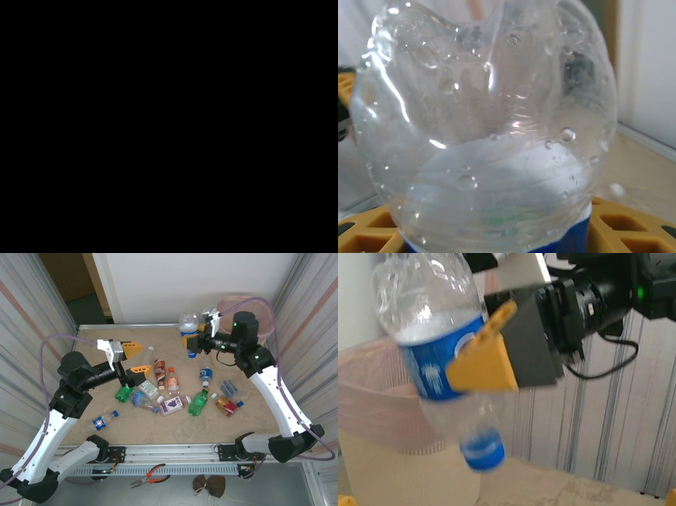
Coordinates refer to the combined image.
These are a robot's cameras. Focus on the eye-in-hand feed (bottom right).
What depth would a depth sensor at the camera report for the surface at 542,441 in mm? 911
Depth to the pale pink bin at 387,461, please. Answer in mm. 541
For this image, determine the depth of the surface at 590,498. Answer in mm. 755
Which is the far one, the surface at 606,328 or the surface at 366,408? surface at 366,408
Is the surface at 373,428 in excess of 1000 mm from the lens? No.
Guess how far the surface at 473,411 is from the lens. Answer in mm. 234
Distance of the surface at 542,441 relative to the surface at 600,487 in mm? 184
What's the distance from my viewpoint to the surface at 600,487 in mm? 791
